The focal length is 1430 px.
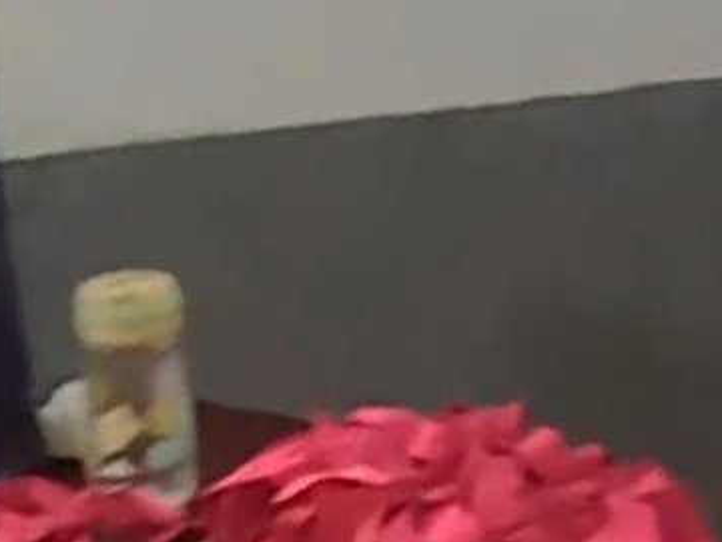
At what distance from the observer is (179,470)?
91.3 cm

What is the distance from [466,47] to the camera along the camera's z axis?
0.527 meters

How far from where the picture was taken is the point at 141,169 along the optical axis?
35.26 inches

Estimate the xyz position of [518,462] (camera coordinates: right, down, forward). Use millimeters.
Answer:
(78, 96, 731)

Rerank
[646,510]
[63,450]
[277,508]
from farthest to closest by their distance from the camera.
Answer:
1. [63,450]
2. [277,508]
3. [646,510]

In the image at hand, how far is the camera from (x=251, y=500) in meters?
0.784

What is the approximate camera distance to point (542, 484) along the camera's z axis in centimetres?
72.8

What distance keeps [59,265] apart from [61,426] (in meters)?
0.116

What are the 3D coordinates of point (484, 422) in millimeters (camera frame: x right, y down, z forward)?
(64, 79, 759)

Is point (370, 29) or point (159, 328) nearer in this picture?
point (370, 29)

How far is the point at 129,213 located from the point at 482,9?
1.624 feet

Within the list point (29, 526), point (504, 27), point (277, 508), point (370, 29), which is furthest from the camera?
point (29, 526)

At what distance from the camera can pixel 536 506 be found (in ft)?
2.249

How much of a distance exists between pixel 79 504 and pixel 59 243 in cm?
18.9

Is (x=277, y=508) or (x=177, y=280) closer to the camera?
(x=277, y=508)

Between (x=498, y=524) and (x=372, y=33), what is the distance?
245 mm

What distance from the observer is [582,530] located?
663 millimetres

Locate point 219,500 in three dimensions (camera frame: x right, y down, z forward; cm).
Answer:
(-8.5, 13.8, 86.2)

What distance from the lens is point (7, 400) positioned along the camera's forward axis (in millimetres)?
967

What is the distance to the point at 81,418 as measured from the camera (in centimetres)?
99.5

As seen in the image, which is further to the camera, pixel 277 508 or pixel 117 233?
pixel 117 233

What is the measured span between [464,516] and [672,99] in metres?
1.256

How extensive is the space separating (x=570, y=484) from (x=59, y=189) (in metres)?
0.453
